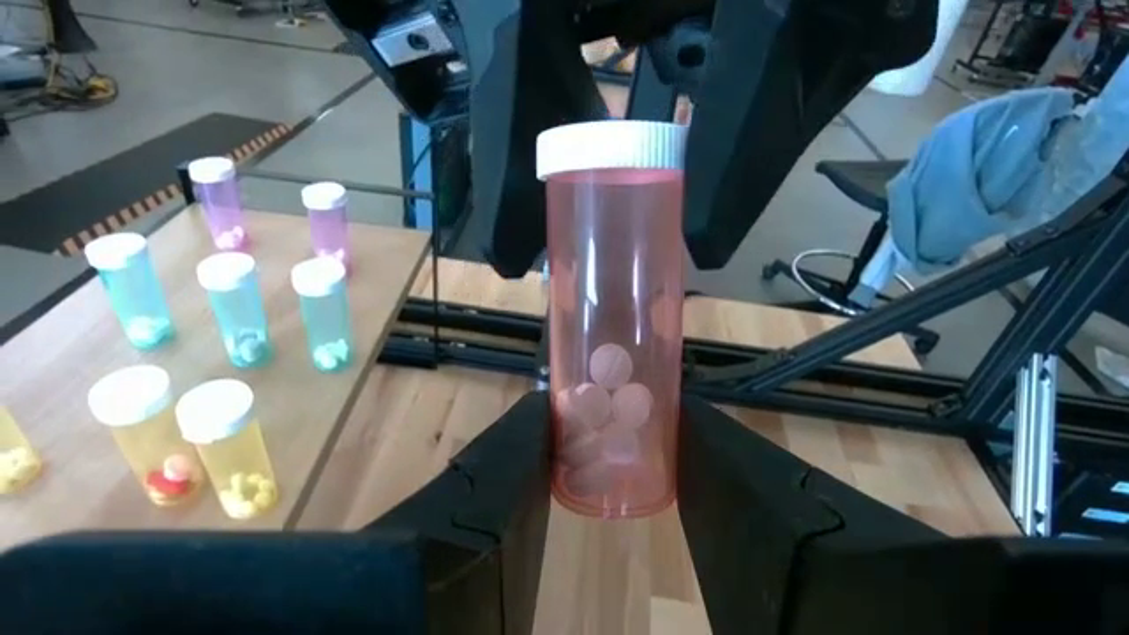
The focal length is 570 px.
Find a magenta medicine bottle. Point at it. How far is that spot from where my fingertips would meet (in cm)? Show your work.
Where the fingertips would meet: at (621, 422), depth ≈ 11.0 cm
Magenta medicine bottle: at (609, 161), depth ≈ 8.9 cm
Forward = object depth − fingertip depth = 8.9 − 11.0 = -2.1 cm
Right of the fingertips ≈ -0.4 cm
Down from the fingertips ≈ -4.4 cm
Distance = √(forward² + right² + down²) = √((-2.1)² + (-0.4)² + (-4.4)²) = 4.9 cm
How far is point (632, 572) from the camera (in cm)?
40.7
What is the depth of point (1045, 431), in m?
0.482
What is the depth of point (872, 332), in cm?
49.2
